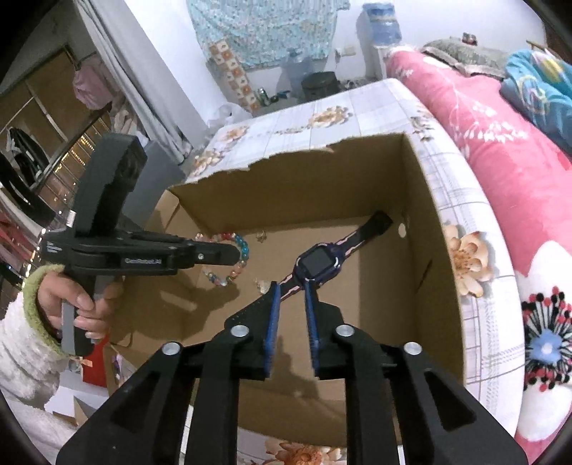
Query: What's the camera depth reading for the point at (359, 200)? Tell me briefly.
Result: 8.5 inches, roughly.
Query: How much is the distance from the point at (276, 166) to the point at (376, 334)? Tell me briefly.
Result: ~6.9 inches
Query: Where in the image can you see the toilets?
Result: I can't spot any toilets.
Query: At which pixel can you see the box, and how far away, in inches?
Result: (422, 200), 5.4 inches
